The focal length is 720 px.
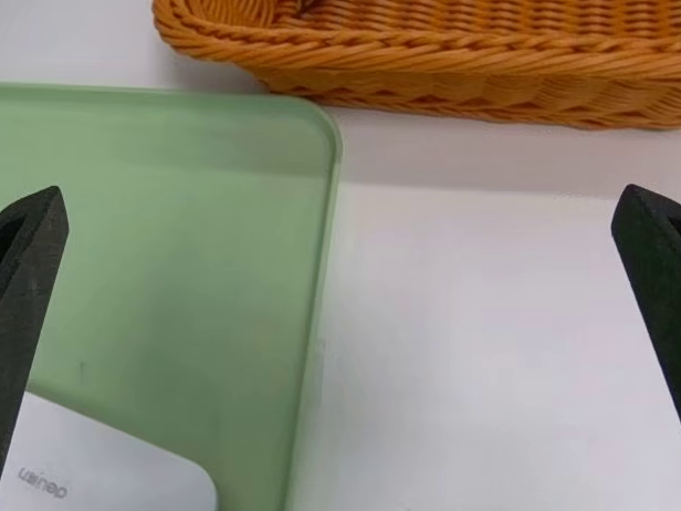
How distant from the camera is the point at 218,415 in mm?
317

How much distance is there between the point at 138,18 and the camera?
16.78 inches

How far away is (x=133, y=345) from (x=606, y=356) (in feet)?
0.70

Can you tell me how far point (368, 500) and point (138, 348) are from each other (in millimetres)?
125

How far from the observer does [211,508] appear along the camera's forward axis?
278mm

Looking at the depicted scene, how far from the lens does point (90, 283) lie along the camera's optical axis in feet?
1.14

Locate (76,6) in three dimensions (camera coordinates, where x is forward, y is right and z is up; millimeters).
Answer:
(434, -166, 157)

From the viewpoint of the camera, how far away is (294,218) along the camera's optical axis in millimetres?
358

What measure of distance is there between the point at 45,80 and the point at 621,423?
0.35m

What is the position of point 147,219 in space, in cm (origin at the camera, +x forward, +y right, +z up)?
(36.3, -10.0, 1.9)

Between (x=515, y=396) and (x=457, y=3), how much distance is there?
0.22 m

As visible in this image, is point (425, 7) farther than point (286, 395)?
Yes

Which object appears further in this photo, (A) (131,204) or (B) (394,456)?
(A) (131,204)

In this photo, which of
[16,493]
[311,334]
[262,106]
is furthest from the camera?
[262,106]

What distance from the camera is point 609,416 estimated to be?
314 mm

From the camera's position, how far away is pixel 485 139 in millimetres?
377

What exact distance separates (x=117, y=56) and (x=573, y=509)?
0.34m

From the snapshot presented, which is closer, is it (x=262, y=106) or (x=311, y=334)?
(x=311, y=334)

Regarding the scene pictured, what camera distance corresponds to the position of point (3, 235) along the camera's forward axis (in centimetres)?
9.8

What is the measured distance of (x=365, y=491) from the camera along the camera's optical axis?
0.30 meters

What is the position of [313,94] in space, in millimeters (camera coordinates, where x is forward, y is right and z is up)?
(377, -15, 85)

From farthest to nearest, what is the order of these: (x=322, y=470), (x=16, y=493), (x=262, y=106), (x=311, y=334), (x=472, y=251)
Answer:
(x=262, y=106)
(x=472, y=251)
(x=311, y=334)
(x=322, y=470)
(x=16, y=493)

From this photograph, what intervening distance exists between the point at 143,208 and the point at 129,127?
0.05m
